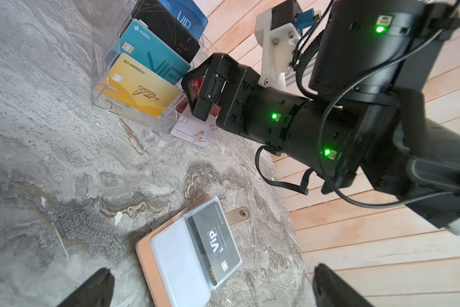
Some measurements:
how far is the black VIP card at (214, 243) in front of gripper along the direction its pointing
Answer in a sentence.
The axial distance from the jaws to the black VIP card at (214, 243) is 136 millimeters.
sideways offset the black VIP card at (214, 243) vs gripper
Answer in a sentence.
Relative to the jaws, the side-to-side position of the black VIP card at (214, 243) is 7 millimeters right.
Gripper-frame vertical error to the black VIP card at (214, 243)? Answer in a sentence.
In the gripper's frame, the vertical correction needed to align with the black VIP card at (214, 243) is 129 millimeters down.
